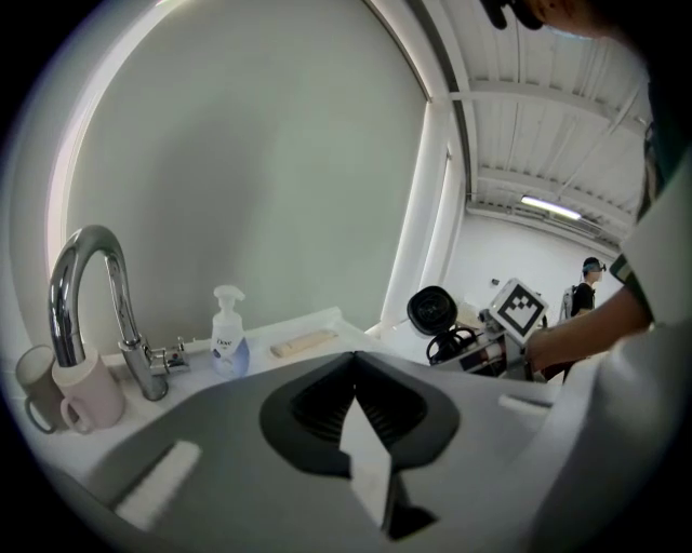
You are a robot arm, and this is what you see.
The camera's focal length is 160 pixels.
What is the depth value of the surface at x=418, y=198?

About 112.5 cm

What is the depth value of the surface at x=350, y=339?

About 47.1 cm

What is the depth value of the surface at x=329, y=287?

About 73.6 cm

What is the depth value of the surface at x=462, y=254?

About 340.7 cm

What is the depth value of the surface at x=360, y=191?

About 71.4 cm

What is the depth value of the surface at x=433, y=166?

About 104.8 cm

